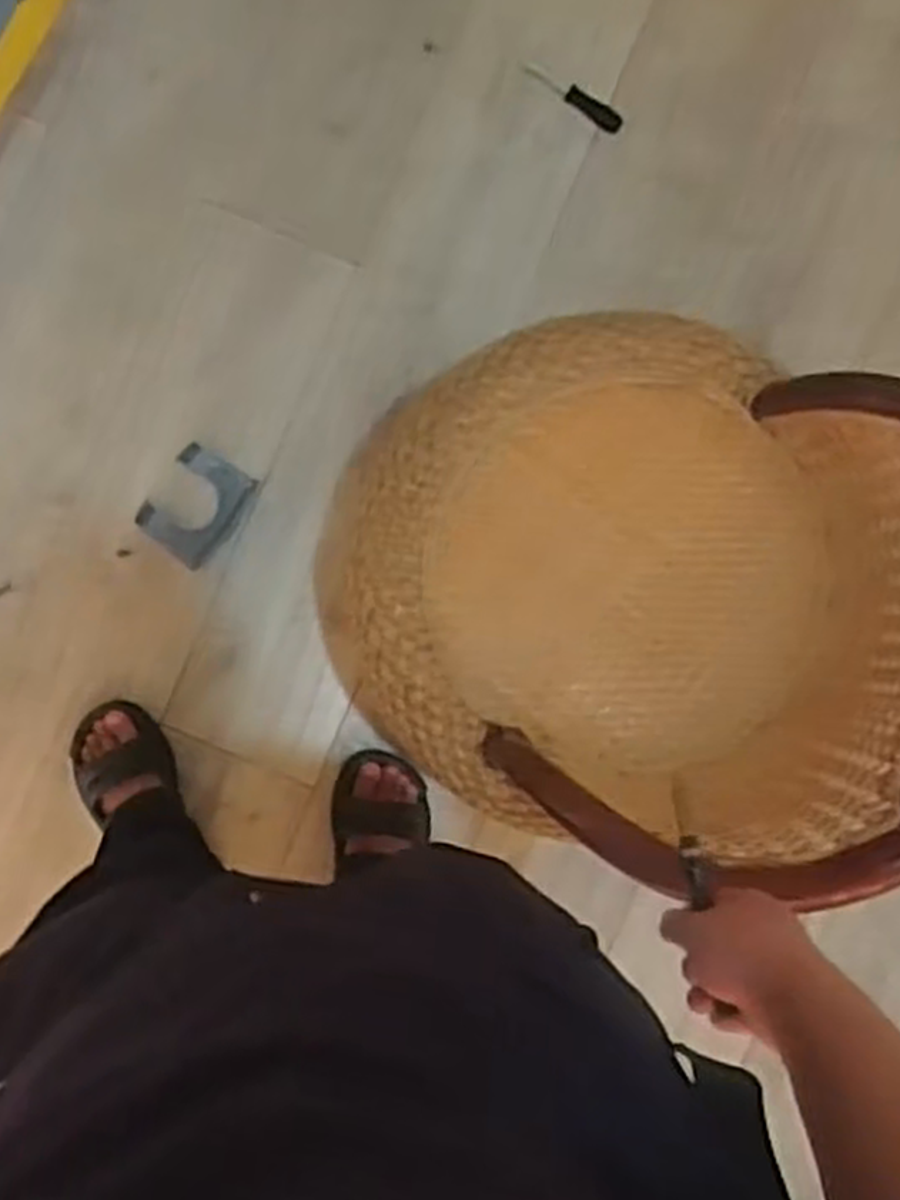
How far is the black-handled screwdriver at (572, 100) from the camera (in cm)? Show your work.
Edge pixels: (529, 63), (619, 133)
Physical size across the line of sight ≈ 13.3 cm
Size in pixels = √((619 - 529)² + (133 - 63)²) = 114 px
Focal length ≈ 1130 px
Distance from the camera = focal length · physical size / size in pixels = 1130 · 13.3 / 114 = 131.8 cm
